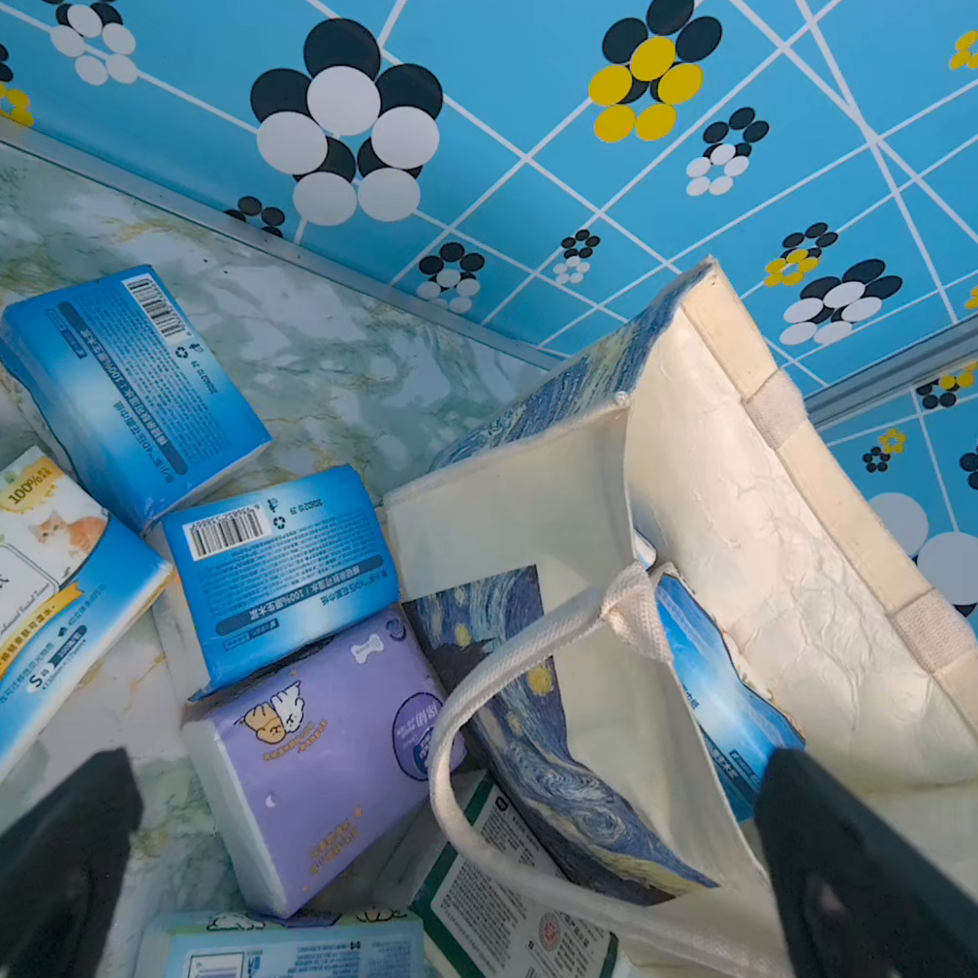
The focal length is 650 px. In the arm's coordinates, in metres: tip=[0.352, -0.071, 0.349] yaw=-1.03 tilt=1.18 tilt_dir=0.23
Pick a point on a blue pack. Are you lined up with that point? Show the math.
Blue pack: at (129, 400)
Where the gripper would land if lowered straight down: (22, 865)
Gap right in the picture ≈ -0.025 m, after correcting for the viewing angle (in raw pixels, the point is right of the landing spot)
Gap up in the picture ≈ 0.203 m
Picture right, in the arm's axes = (cos(yaw), sin(yaw)) = (cos(-1.03), sin(-1.03)) = (0.515, -0.857)
Picture up, in the arm's axes = (-sin(yaw), cos(yaw)) = (0.857, 0.515)
Move = gap right × picture right + gap up × picture up = -0.025 × (0.515, -0.857) + 0.203 × (0.857, 0.515) = (0.161, 0.126) m
New position = tip + move = (0.352, -0.071) + (0.161, 0.126) = (0.513, 0.055) m
Distance to move = √(0.161² + 0.126²) = 0.204 m
Lined up (within 0.02 m)? 0.204 ≥ 0.02, so no
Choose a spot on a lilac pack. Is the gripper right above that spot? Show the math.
Lilac pack: at (310, 752)
Where the gripper would land if lowered straight down: (22, 865)
Gap right in the picture ≈ 0.116 m
Gap up in the picture ≈ 0.049 m
Picture right, in the arm's axes = (cos(yaw), sin(yaw)) = (cos(-1.03), sin(-1.03)) = (0.515, -0.857)
Picture up, in the arm's axes = (-sin(yaw), cos(yaw)) = (0.857, 0.515)
Move = gap right × picture right + gap up × picture up = 0.116 × (0.515, -0.857) + 0.049 × (0.857, 0.515) = (0.102, -0.074) m
New position = tip + move = (0.352, -0.071) + (0.102, -0.074) = (0.454, -0.145) m
Distance to move = √(0.102² + (-0.074)²) = 0.126 m
Lined up (within 0.02 m)? 0.126 ≥ 0.02, so no
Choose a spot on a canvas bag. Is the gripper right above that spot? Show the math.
Canvas bag: at (659, 437)
Where the gripper would land if lowered straight down: (22, 865)
Gap right in the picture ≈ 0.266 m
Gap up in the picture ≈ 0.220 m
Picture right, in the arm's axes = (cos(yaw), sin(yaw)) = (cos(-1.03), sin(-1.03)) = (0.515, -0.857)
Picture up, in the arm's axes = (-sin(yaw), cos(yaw)) = (0.857, 0.515)
Move = gap right × picture right + gap up × picture up = 0.266 × (0.515, -0.857) + 0.220 × (0.857, 0.515) = (0.326, -0.115) m
New position = tip + move = (0.352, -0.071) + (0.326, -0.115) = (0.678, -0.186) m
Distance to move = √(0.326² + (-0.115)²) = 0.346 m
Lined up (within 0.02 m)? 0.346 ≥ 0.02, so no
